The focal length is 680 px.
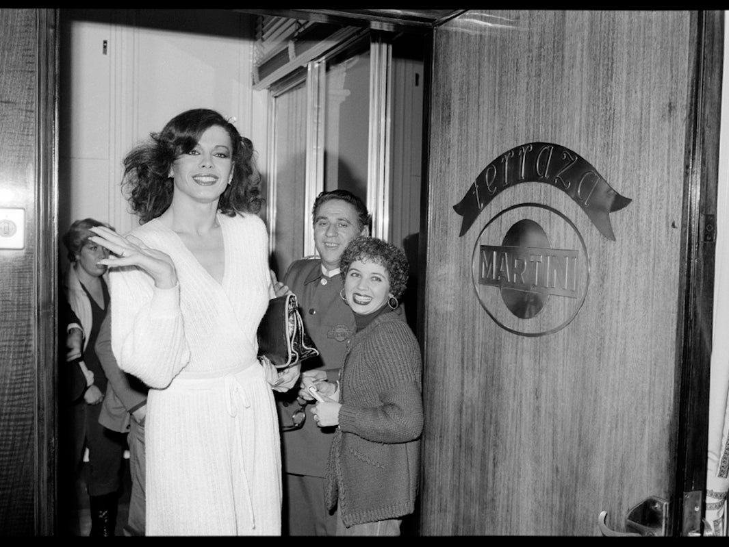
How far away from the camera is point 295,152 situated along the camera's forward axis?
4505mm

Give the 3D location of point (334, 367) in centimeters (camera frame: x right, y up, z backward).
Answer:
(-12, -36, -264)

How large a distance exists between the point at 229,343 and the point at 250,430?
0.84 ft

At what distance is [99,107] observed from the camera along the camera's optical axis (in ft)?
15.3

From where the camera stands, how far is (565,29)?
1.80 m

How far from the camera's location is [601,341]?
167 cm

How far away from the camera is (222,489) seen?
188 centimetres

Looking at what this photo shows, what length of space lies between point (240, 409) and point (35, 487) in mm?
535

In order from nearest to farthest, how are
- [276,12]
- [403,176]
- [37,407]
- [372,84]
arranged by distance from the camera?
[37,407], [276,12], [372,84], [403,176]

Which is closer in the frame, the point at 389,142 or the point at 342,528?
the point at 342,528

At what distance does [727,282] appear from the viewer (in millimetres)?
1592

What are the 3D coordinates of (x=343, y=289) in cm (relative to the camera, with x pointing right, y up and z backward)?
(-7, -6, -242)

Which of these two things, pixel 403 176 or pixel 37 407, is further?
pixel 403 176

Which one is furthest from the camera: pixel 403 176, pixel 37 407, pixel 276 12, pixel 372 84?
pixel 403 176

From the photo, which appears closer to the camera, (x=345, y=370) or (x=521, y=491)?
(x=521, y=491)

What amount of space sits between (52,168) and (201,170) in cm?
40

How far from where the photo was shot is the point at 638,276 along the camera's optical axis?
157cm

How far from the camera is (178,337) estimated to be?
1751 mm

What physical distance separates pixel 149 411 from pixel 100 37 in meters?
3.60

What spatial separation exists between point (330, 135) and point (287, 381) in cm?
218

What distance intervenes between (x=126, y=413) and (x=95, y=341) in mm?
624

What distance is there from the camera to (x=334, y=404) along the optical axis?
7.11 feet

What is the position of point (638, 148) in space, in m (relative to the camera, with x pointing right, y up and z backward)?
(0.64, 0.29, -1.57)
